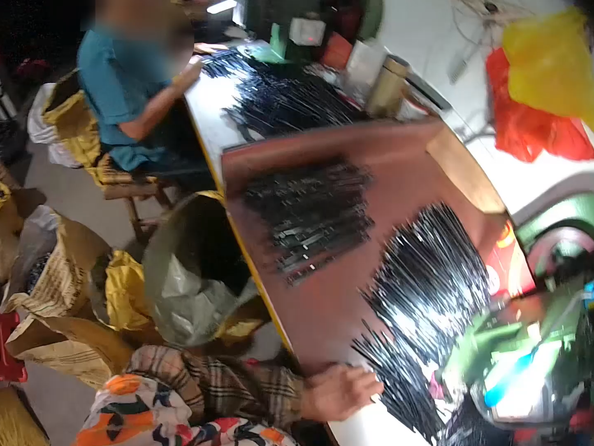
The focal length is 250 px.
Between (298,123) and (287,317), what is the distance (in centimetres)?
39.2

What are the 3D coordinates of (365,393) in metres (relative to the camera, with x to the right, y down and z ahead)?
(0.103, 0.232, 0.284)

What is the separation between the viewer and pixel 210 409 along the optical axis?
0.813 feet

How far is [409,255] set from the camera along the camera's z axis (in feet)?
1.452

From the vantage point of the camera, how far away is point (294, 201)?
0.424m

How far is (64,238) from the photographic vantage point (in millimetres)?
504

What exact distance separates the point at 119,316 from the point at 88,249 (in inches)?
15.58

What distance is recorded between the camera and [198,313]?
1.598ft

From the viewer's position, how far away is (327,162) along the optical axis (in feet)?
1.490

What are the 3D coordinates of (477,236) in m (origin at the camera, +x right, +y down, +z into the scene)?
(0.509, 0.026, 0.577)

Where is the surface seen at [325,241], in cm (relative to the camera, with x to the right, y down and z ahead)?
(5.0, 3.2, 43.3)

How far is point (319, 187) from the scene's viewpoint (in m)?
0.449

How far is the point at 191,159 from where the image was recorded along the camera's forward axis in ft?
2.436

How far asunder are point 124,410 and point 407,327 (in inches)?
16.78

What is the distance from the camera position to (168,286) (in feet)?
1.536

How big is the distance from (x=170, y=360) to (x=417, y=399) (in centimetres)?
40.6

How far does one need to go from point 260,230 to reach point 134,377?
0.928 feet

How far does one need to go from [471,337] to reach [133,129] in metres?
0.948
